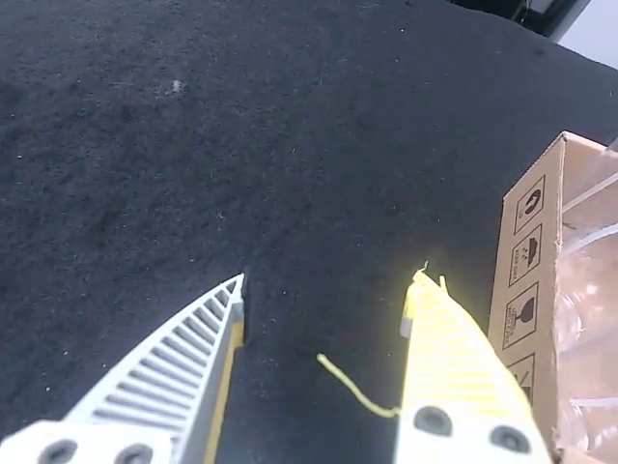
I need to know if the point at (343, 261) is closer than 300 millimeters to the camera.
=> yes
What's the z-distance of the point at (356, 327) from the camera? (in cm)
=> 19.0 centimeters
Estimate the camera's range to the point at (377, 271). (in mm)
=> 208 millimeters
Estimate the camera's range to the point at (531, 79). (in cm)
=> 32.4 centimeters
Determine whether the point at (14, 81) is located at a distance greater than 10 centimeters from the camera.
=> yes
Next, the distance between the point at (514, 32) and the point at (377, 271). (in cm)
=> 27.1 centimeters
